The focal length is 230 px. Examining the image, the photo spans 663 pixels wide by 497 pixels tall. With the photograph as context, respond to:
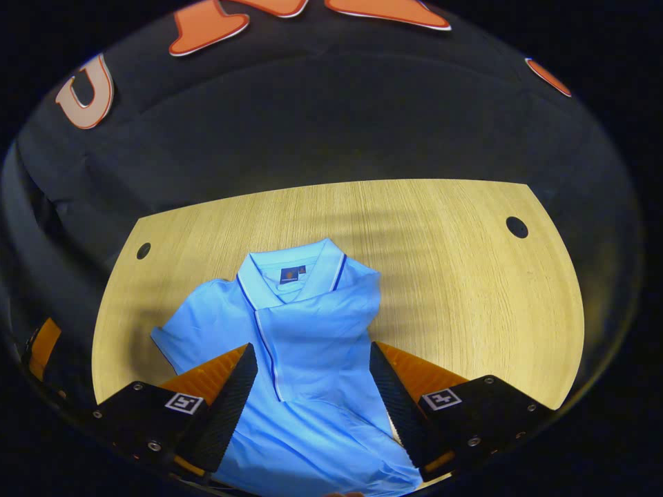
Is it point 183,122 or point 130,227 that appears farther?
point 130,227

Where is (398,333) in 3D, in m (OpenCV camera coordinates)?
(0.091, 0.125, 0.265)

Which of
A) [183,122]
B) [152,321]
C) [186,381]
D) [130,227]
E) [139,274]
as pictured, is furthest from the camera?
[130,227]

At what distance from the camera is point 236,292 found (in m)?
0.32

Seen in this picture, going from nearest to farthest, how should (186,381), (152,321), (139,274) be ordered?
(186,381), (152,321), (139,274)

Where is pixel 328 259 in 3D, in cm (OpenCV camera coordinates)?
(-0.4, 2.0, 33.4)

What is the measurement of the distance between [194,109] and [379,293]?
42.9 cm

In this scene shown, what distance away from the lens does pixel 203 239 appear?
0.41 m

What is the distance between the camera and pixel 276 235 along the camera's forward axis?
1.293 feet

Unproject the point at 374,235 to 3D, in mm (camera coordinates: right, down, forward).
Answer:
(73, -24, 368)

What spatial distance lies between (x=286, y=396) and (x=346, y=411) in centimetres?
7.9

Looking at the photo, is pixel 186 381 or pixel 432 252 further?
pixel 432 252

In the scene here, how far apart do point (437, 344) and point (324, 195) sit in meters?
0.37

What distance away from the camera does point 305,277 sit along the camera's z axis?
323 mm

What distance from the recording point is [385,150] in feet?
1.19

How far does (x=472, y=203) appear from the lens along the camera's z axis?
0.39 meters

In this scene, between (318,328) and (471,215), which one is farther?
(471,215)

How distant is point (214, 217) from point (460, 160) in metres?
0.56

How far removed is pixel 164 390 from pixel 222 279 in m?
0.31

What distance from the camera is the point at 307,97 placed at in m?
0.25

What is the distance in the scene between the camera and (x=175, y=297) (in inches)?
13.14

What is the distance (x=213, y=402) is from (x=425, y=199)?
460 mm

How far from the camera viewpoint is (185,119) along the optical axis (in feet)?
0.80
